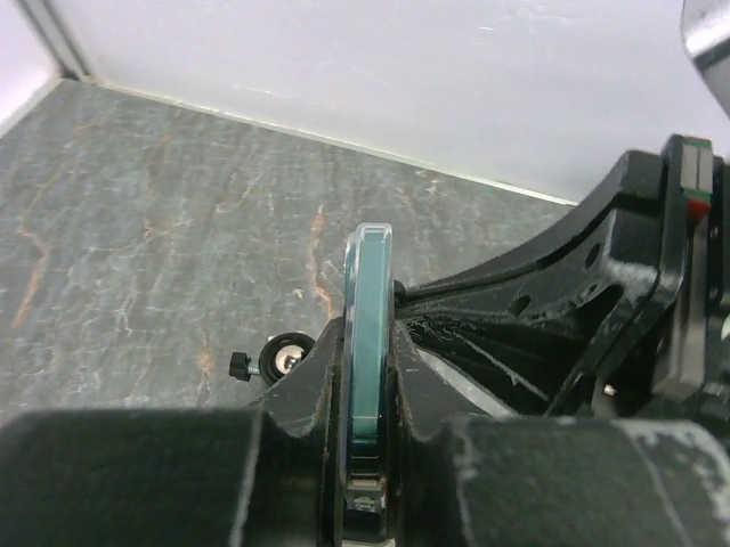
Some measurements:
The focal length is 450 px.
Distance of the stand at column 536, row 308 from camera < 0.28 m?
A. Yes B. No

A

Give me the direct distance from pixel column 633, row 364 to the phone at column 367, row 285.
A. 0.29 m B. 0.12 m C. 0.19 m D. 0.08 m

D

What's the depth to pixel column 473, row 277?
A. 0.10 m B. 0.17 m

B

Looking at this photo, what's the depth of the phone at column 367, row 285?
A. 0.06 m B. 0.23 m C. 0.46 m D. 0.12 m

D

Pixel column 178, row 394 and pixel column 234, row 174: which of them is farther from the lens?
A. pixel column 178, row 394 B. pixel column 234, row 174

B

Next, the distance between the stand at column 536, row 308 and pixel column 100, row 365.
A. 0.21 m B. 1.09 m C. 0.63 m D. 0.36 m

D

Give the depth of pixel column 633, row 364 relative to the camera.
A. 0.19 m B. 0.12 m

B

